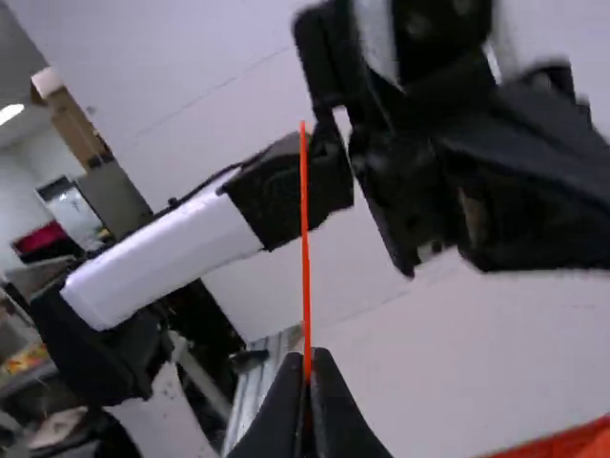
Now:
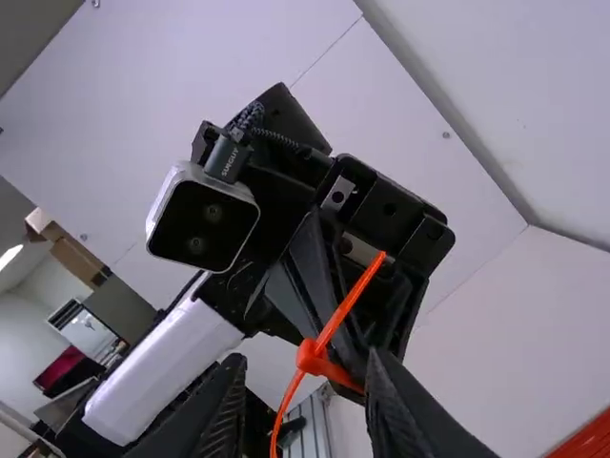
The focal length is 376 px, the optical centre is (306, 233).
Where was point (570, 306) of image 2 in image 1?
[566, 322]
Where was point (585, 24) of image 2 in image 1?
out of view
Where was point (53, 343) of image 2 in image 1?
[37, 212]
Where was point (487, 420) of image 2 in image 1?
[449, 404]
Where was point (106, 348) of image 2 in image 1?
[88, 232]
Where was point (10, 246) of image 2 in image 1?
[10, 102]
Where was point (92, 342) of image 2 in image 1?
[76, 222]
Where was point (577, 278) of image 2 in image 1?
[581, 297]
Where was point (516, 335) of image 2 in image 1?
[501, 334]
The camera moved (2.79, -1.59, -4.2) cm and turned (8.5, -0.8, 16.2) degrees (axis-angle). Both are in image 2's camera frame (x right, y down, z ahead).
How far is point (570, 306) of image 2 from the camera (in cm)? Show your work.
Same point in image 1: (566, 322)
Lens distortion: small
Without the rotation = (566, 322) rotated by (-8.5, 0.8, -16.2) degrees = (606, 302)
Shift in x = 606 - 570 = 36 px
Pixels from centre = 606 - 306 = 300 px
Depth = (focal length * move right - pixels from centre * move ahead) / shift = (376 * 2.79 - 300 * (-4.2)) / 36 = (1049.04 - (-1260)) / 36 = 2309.04 / 36 = 64.1 cm
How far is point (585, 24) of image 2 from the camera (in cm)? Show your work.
Same point in image 1: out of view, so can't triangulate
Estimated depth ≈ 40.2 cm
